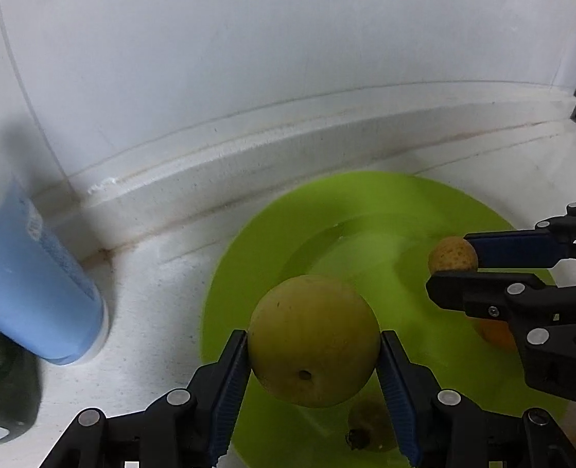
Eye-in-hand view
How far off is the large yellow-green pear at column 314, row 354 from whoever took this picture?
About 0.091 m.
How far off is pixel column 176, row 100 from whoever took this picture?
About 0.171 m.
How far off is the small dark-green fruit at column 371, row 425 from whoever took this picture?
About 0.110 m.
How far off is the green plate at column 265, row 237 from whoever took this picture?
About 0.186 m.
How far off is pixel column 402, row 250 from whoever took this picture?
About 0.194 m.
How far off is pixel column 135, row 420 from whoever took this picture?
About 0.068 m.
